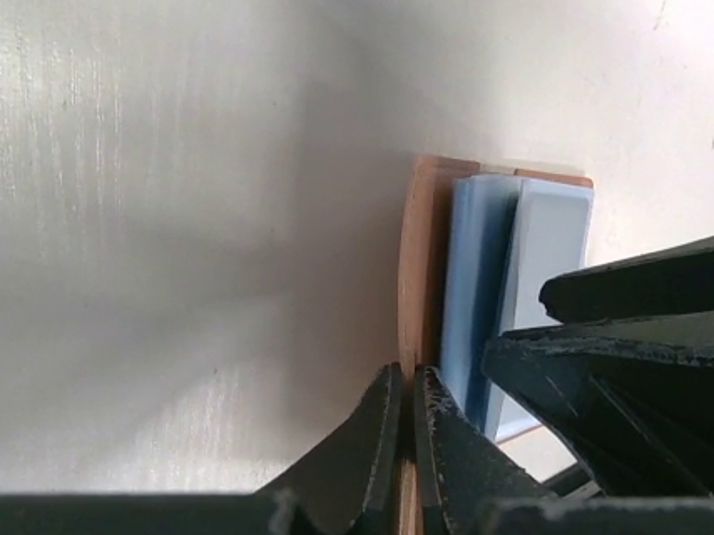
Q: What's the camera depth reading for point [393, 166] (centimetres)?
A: 17.4 cm.
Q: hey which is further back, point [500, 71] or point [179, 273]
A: Point [500, 71] is the more distant one.
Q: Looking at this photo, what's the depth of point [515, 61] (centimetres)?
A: 20.3 cm or so.
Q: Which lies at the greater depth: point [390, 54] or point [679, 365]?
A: My answer is point [390, 54].
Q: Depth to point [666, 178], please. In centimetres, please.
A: The depth is 31.1 cm.
